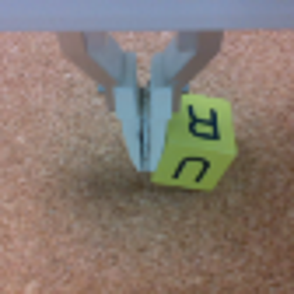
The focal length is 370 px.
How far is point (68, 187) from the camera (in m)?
0.214
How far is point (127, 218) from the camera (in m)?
0.196
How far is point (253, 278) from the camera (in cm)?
16.8
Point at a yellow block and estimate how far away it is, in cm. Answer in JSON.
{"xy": [190, 145], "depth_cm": 16.6}
